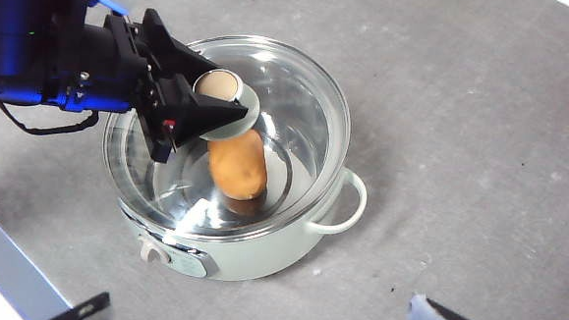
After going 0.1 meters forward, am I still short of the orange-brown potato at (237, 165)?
Yep.

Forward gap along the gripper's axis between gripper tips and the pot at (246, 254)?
26.5 centimeters.

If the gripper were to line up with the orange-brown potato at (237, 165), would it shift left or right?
Left.

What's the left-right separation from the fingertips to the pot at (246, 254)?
Left by 1.5 centimeters.

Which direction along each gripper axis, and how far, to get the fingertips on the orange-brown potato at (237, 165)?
Left by 2.5 centimeters / down by 4.2 centimeters / forward by 33.3 centimeters.

